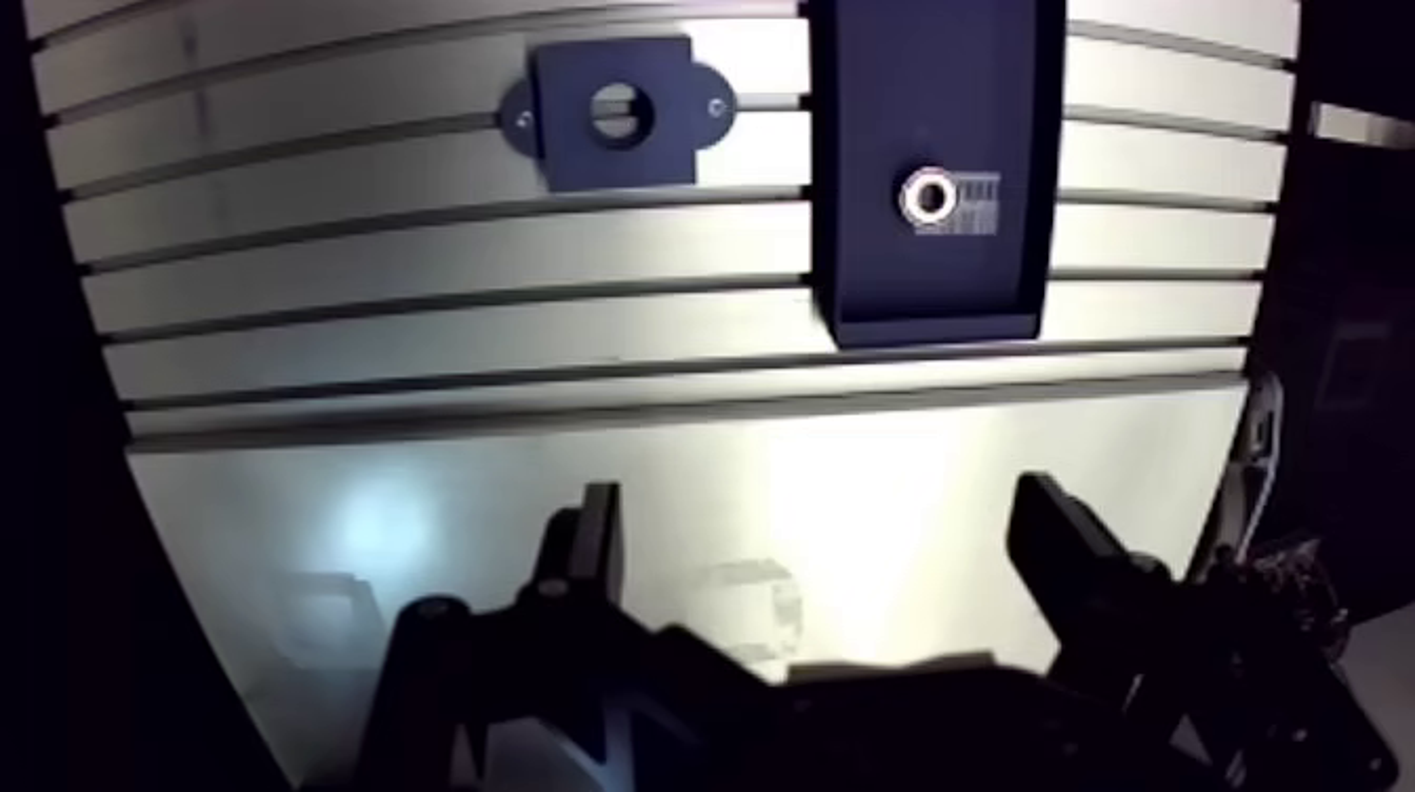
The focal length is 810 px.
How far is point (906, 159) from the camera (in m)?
0.407
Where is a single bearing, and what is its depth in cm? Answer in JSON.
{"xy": [929, 199], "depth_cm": 41.6}
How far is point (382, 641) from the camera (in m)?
0.546
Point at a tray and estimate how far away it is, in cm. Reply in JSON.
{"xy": [929, 285], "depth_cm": 44.2}
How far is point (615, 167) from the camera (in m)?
0.386
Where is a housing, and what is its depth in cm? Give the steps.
Location: (641, 154)
Opposite edges: (497, 120), (735, 108)
Apparent size = sqrt((735 - 497)^2 + (120 - 108)^2) = 238 px
Actual size ≈ 12.1 cm
Depth = focal length * actual size / apparent size = 810 * 12.1 / 238 = 41.2 cm
